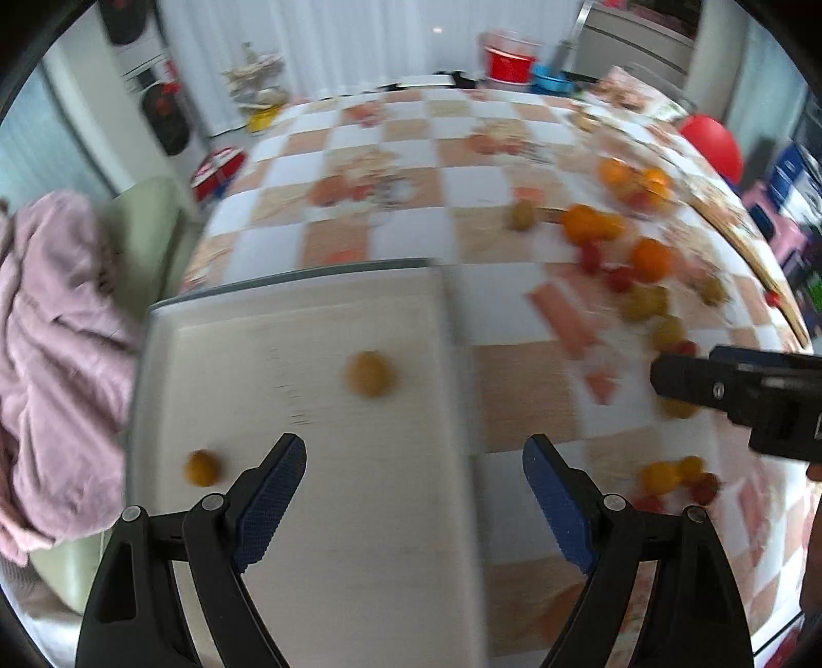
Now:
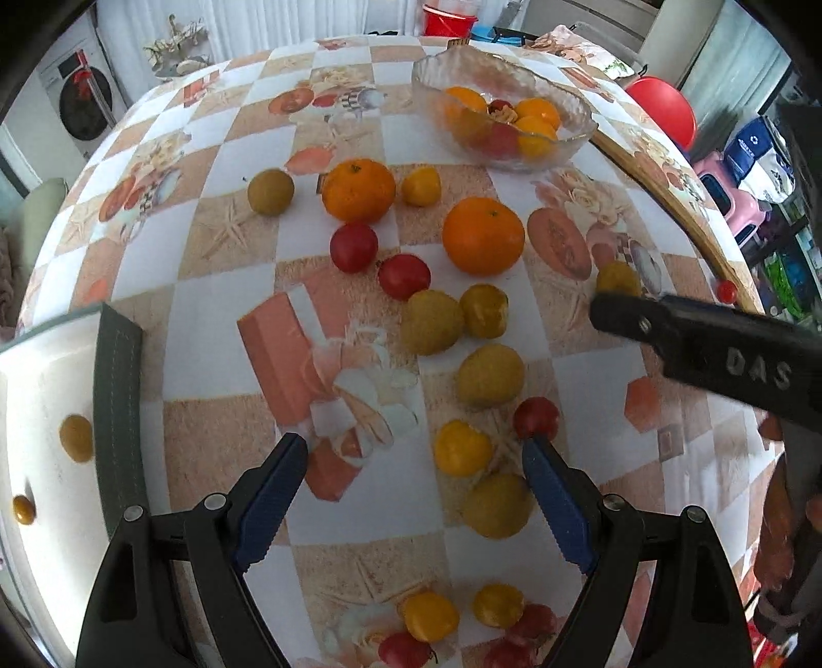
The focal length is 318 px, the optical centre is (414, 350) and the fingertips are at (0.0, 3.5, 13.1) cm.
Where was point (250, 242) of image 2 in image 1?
[513, 246]
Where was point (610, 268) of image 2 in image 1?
[710, 282]
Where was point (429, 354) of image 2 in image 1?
[643, 321]
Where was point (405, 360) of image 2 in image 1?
[627, 326]
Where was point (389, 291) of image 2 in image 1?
[613, 287]
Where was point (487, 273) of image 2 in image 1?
[653, 281]
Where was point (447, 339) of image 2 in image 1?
[648, 316]
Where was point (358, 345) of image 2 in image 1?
[603, 316]
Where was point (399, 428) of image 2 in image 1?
[631, 362]
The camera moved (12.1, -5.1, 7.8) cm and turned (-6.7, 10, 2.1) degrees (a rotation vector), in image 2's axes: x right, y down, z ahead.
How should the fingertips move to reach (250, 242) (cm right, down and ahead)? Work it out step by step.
In image 1: (513, 246)
Lens distortion: too large to triangulate
Depth by eye: about 14.7 cm
Right of the camera: about -8.7 cm
Down from the camera: about -5.8 cm
Offset = (right, down, depth) - fingertips = (-8.7, -5.8, 14.7) - (0.0, 3.5, 13.1) = (-8.7, -9.3, 1.6) cm
Would the fingertips close on that exact spot? no
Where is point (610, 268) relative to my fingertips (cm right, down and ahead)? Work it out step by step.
In image 1: (710, 282)
Lens distortion: too large to triangulate
Depth by eye: about 13.8 cm
Right of the camera: about 10.2 cm
Down from the camera: about -4.3 cm
Offset = (right, down, depth) - fingertips = (10.2, -4.3, 13.8) - (0.0, 3.5, 13.1) = (10.2, -7.8, 0.7) cm
Would the fingertips close on that exact spot? no
